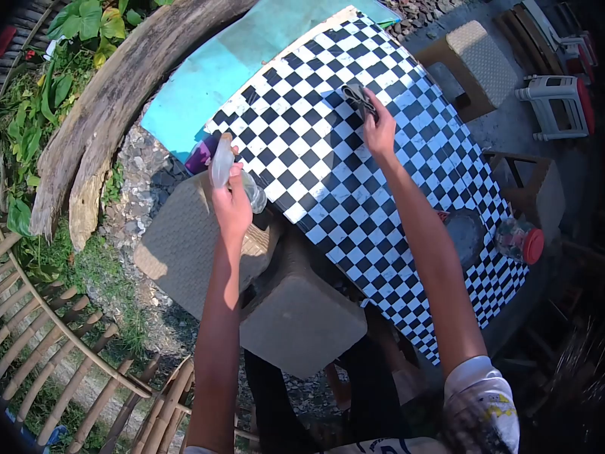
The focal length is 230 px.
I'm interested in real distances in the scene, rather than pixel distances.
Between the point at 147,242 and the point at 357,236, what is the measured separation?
53.5cm

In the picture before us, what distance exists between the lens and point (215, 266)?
1.192 feet

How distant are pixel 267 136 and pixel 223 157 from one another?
23.0 centimetres

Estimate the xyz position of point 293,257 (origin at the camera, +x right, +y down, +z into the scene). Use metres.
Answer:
(-0.025, 0.082, 0.624)

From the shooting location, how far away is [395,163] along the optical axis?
40.4 centimetres

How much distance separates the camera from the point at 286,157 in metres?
0.543

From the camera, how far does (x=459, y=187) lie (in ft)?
1.898

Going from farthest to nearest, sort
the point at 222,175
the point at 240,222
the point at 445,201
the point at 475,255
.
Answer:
the point at 445,201, the point at 475,255, the point at 240,222, the point at 222,175

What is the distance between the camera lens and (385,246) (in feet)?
1.989

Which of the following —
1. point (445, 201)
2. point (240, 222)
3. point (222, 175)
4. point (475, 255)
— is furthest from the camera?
point (445, 201)

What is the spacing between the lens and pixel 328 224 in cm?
58.7

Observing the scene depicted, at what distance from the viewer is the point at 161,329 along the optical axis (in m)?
1.091

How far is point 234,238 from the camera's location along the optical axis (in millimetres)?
372

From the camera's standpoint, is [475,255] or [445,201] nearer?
[475,255]

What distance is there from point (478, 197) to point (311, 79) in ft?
2.034

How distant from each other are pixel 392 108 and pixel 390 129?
167 mm

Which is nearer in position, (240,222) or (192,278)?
(240,222)

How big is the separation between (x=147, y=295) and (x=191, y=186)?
946 millimetres

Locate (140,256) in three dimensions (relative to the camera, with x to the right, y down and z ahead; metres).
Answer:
(-0.406, 0.077, 0.478)

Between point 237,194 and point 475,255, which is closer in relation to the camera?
point 237,194

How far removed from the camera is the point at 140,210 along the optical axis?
891mm

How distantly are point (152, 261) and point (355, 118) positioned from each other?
0.627 meters

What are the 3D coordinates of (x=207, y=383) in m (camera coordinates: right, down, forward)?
(-0.142, 0.233, 0.267)
